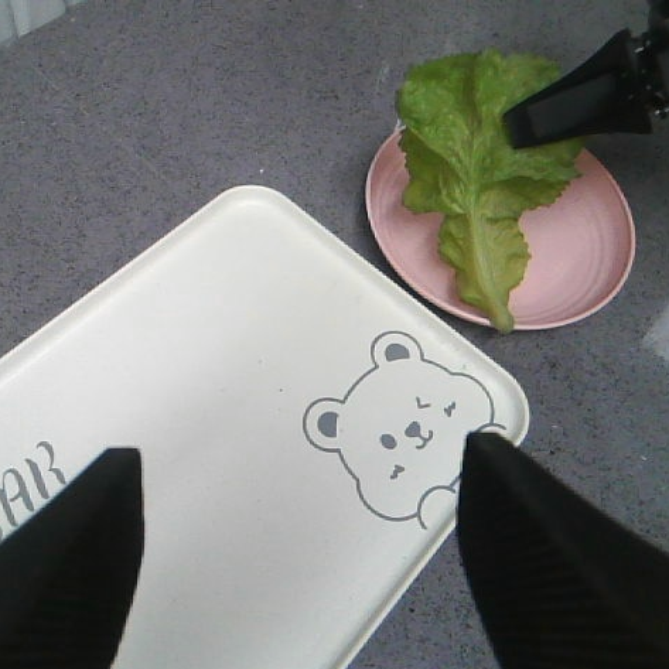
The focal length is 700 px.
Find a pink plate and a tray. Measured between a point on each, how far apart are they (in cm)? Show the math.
Pink plate: at (579, 239), depth: about 52.8 cm
Tray: at (275, 378), depth: about 45.1 cm
Offset in the image plane: about 24.6 cm
Depth offset = 52.8 - 45.1 = 7.7 cm
Straight-line distance = sqrt(offset in the image plane^2 + depth offset^2) = sqrt(24.6^2 + 7.7^2) = 25.8 cm
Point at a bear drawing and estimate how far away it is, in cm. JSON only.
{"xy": [396, 430], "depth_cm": 44.2}
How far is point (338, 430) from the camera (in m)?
0.44
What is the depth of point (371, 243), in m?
0.51
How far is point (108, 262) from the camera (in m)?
0.49
